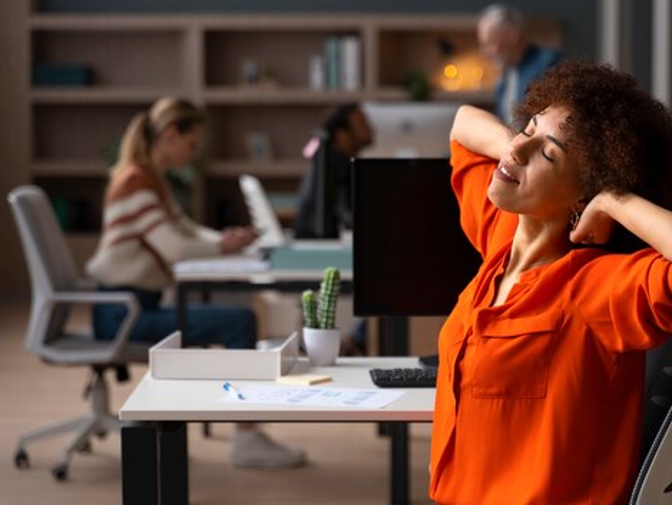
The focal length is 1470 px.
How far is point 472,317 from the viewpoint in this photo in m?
2.23

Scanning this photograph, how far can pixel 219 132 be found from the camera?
9.61 metres

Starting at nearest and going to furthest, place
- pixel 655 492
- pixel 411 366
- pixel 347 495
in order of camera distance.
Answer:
pixel 655 492, pixel 411 366, pixel 347 495

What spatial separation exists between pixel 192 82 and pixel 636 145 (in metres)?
7.26

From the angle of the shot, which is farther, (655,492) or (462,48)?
(462,48)

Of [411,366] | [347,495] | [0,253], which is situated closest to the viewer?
[411,366]

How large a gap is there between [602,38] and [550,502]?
293 inches

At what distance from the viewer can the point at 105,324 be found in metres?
4.67

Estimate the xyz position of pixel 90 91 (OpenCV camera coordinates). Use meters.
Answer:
(-1.52, -1.00, 9.18)

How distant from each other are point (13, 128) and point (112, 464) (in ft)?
15.8

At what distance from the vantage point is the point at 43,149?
956 centimetres

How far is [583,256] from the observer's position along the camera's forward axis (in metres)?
2.16

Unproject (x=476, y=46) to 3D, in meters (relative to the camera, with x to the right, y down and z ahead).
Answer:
(0.90, -1.32, 9.43)

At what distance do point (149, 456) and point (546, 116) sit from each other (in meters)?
0.85

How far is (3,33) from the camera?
9130mm

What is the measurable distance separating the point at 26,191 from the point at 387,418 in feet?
8.11

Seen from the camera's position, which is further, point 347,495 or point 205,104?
point 205,104

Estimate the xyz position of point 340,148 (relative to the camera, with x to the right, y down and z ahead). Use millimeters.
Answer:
(18, -430, 6102)

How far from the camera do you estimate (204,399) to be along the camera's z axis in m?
2.59

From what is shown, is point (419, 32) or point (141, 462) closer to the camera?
point (141, 462)

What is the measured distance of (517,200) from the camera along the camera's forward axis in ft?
7.07

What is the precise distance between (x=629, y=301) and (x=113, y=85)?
7.82 meters

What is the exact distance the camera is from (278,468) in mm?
4652
